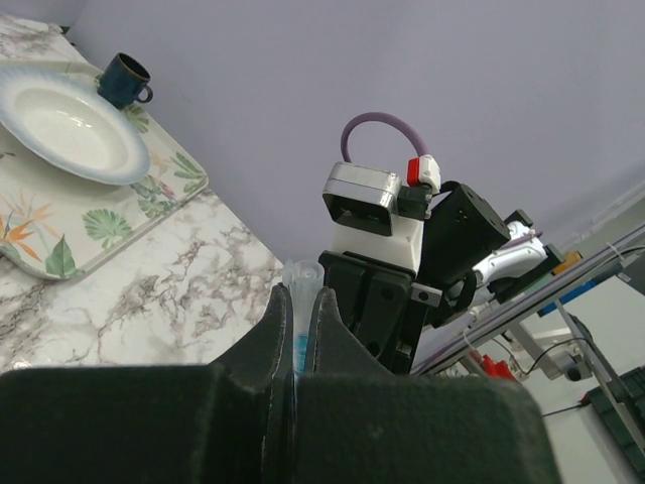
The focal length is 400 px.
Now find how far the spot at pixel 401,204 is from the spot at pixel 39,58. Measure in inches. Approximately 28.7 in
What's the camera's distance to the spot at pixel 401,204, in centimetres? Approximately 22.7 cm
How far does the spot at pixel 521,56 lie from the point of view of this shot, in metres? Approximately 0.703 m
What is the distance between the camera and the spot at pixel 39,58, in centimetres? Approximately 65.0 cm
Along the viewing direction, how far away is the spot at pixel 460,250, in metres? Approximately 0.297 m
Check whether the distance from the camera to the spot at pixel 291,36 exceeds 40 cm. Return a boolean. True
